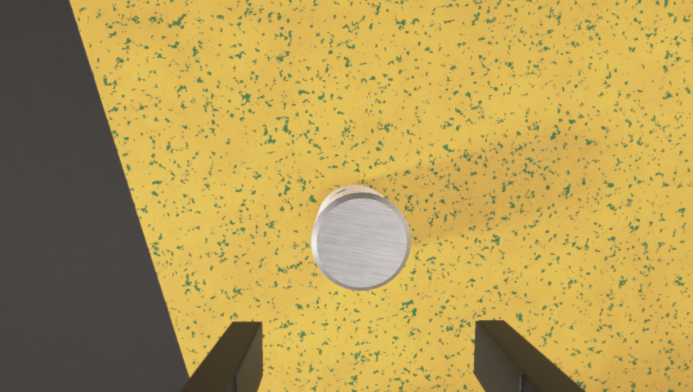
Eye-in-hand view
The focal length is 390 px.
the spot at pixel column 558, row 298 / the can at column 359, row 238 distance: 257mm
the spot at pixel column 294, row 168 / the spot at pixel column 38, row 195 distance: 1131mm
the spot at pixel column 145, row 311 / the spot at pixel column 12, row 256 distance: 416mm
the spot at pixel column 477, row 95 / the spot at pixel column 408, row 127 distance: 76mm
